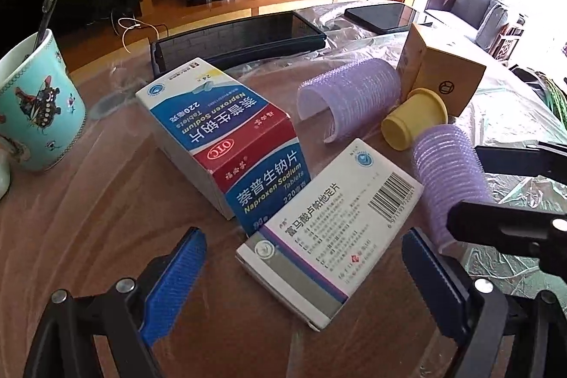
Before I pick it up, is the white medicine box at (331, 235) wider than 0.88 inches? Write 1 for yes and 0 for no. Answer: 1
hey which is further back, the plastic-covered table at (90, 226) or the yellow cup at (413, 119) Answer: yellow cup
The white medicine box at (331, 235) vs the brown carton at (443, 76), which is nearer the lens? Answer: white medicine box
